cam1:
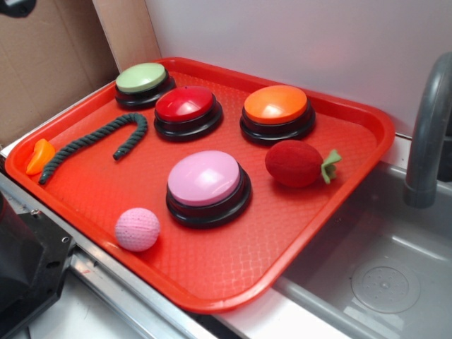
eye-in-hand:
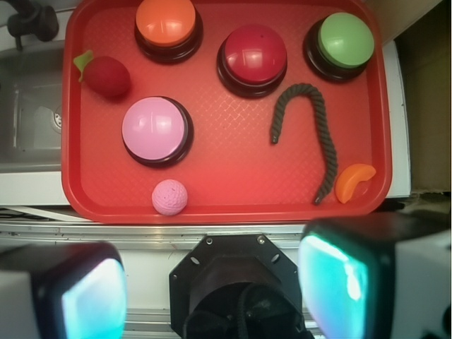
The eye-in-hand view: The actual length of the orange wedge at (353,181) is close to 5.8 cm.
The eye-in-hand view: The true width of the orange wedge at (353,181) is 2.5 cm.
